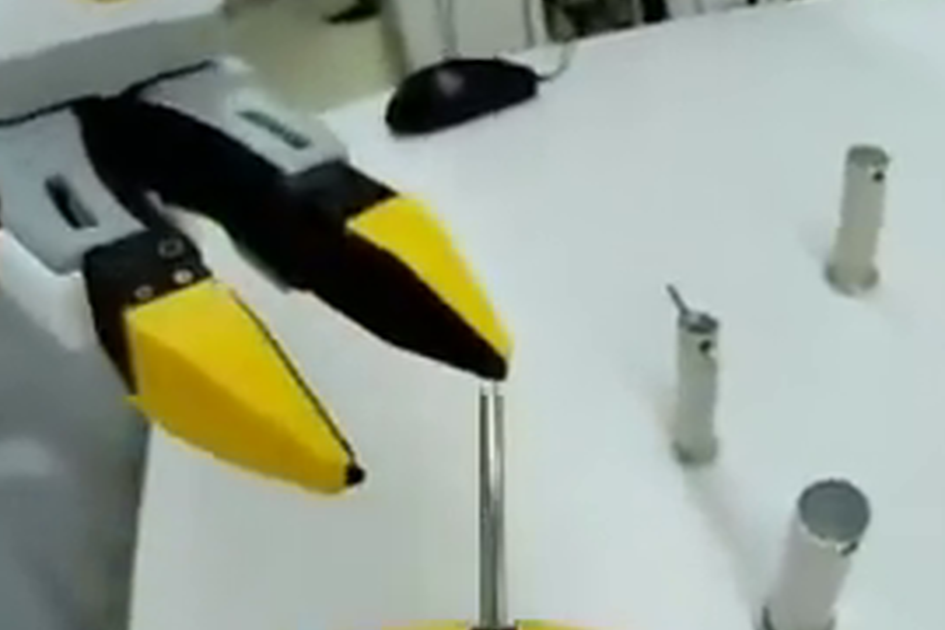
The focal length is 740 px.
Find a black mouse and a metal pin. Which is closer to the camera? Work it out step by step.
Black mouse: at (463, 89), depth ≈ 49.6 cm
Metal pin: at (852, 267), depth ≈ 29.4 cm
Compare the depths: 29.4 < 49.6
Closer to the camera: metal pin
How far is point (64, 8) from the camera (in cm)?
15.1
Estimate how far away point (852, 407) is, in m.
0.252
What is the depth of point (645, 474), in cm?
25.3
